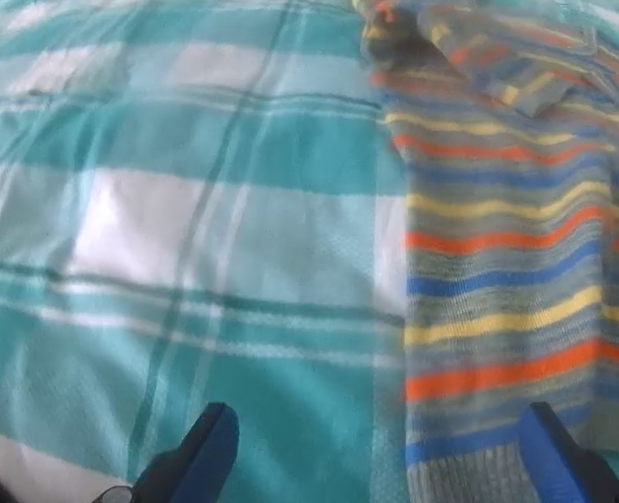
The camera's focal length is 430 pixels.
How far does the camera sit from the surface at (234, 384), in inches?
6.9in
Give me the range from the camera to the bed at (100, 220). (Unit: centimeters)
22.7cm
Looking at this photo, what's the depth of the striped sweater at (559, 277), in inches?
7.8in
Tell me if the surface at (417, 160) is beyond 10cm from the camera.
yes
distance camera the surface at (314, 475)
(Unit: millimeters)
152mm
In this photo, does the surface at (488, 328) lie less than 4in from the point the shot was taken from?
no
